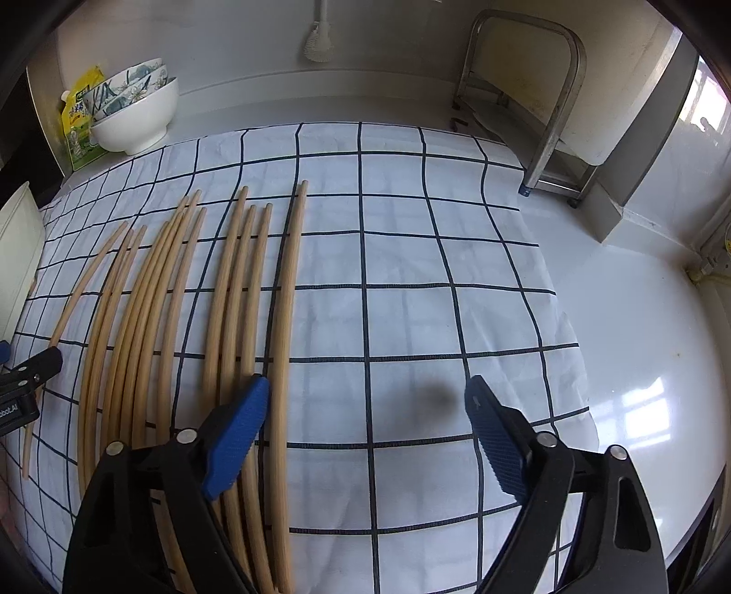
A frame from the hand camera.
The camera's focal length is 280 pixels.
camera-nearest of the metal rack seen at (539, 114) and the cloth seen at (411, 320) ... the cloth
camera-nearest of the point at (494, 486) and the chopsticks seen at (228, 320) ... the point at (494, 486)
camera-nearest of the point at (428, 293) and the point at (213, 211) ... the point at (428, 293)
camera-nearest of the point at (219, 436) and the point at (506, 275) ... the point at (219, 436)
